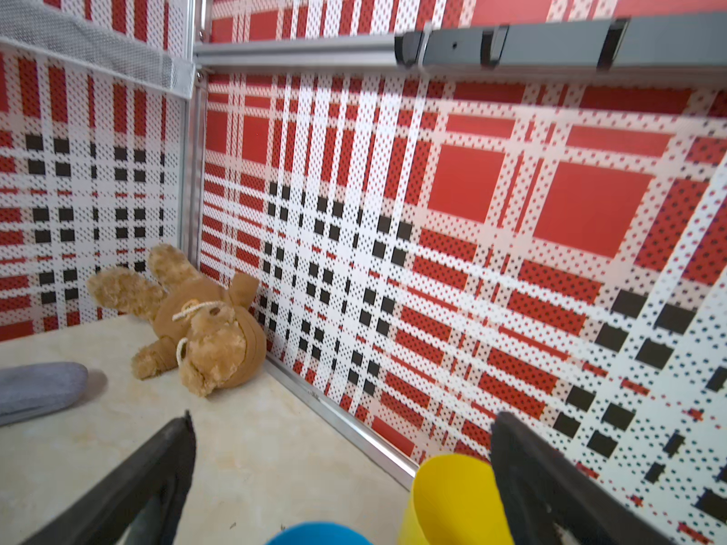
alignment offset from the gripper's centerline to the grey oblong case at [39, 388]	34.8 cm left, 18.7 cm down
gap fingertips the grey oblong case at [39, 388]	43.9 cm
